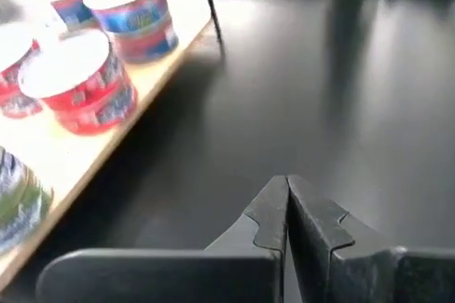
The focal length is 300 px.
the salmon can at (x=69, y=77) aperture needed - 78 mm.
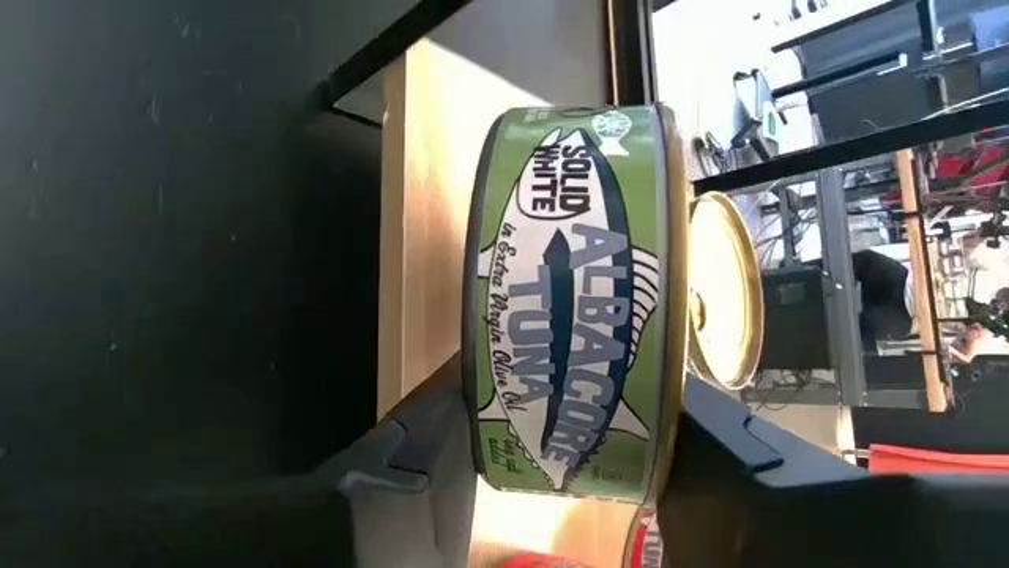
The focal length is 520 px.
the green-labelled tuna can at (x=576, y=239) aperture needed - 32 mm.
